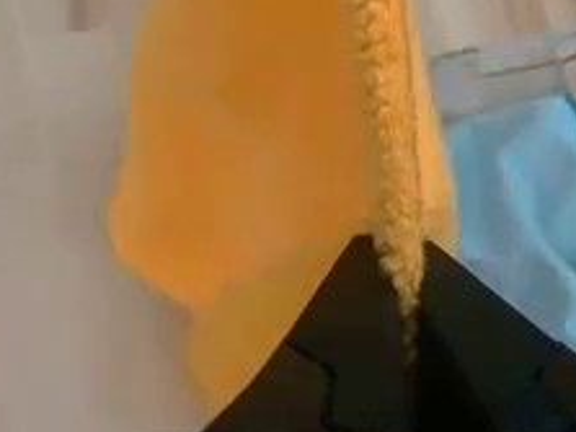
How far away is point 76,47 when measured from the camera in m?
0.439

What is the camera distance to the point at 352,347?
2.98 inches

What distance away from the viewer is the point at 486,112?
0.448 metres

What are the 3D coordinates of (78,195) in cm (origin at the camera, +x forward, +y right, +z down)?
(42.7, -10.4, -1.1)

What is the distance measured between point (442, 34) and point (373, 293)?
1.358ft

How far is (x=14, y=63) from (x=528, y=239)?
277mm

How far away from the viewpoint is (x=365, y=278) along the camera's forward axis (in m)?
0.092

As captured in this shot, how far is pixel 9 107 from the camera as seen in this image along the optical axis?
0.428 metres

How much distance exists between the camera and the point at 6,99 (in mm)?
428

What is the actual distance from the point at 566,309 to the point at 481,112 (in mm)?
122

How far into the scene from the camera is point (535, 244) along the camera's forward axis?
417 mm

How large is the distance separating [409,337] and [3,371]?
14.21 inches

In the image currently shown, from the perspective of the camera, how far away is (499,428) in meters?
0.065

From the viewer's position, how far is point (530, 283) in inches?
16.70

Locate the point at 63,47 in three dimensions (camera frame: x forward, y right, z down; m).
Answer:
(0.438, -0.117, -0.089)

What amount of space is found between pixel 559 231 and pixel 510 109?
0.229ft

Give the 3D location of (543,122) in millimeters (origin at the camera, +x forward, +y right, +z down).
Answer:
(433, 136, -49)
